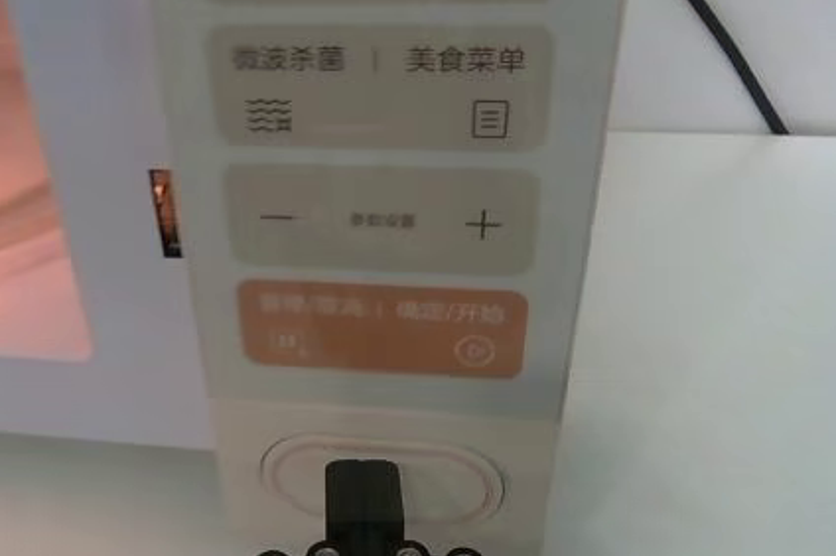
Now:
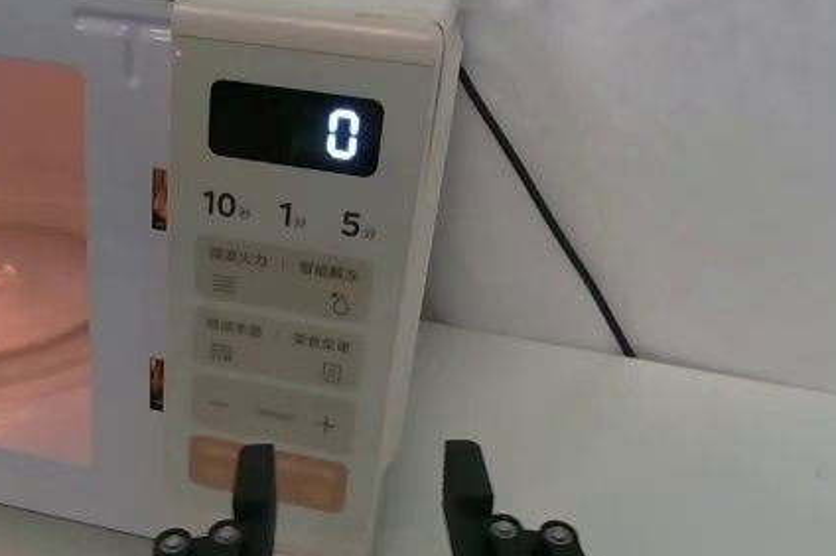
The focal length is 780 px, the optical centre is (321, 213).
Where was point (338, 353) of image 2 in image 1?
[500, 76]
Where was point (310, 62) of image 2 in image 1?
out of view
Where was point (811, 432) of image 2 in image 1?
out of view
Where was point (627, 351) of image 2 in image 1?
[779, 129]
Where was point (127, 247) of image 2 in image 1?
out of view
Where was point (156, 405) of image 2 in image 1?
[173, 250]
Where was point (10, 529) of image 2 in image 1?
[2, 462]
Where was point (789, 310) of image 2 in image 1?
out of view
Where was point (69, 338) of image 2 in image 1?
[45, 192]
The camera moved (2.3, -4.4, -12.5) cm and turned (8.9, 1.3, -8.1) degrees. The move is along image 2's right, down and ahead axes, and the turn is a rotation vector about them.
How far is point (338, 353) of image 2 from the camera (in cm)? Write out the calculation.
In image 1: (500, 76)
Lens distortion: small
Corrected for the turn = (500, 76) rotated by (-8.9, -1.3, 8.1) degrees = (488, 223)
Disparity in x = 488 − 338 = 150 px
Pixels from centre = 488 − 321 = 167 px
Depth = (focal length × move right − pixels from centre × move ahead) ÷ disparity = (780 × 2.3 − 167 × (-12.5)) ÷ 150 = (1794 − (-2087.5)) ÷ 150 = 3881.5 ÷ 150 = 25.9 cm
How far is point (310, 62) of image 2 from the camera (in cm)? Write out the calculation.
In image 1: out of view, so can't triangulate
Estimated depth ≈ 22.3 cm
